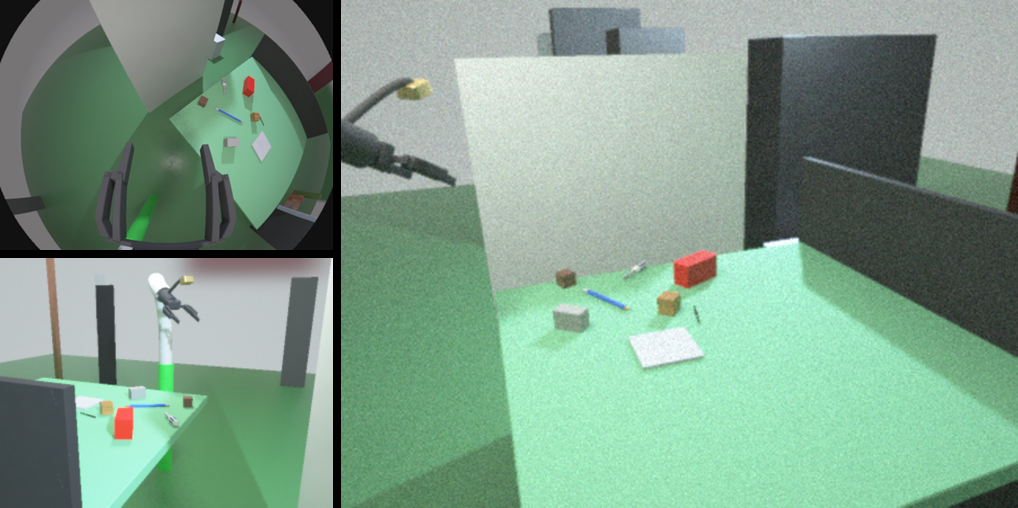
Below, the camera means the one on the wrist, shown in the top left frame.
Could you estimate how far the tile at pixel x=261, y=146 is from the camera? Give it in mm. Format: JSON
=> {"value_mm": 367}
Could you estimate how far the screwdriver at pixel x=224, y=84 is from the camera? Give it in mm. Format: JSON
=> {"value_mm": 442}
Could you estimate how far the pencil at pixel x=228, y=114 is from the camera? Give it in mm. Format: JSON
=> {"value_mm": 410}
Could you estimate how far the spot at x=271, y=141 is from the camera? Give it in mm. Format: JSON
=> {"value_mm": 371}
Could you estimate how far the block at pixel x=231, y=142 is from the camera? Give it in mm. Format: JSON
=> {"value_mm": 355}
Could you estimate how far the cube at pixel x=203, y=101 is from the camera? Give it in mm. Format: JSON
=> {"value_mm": 407}
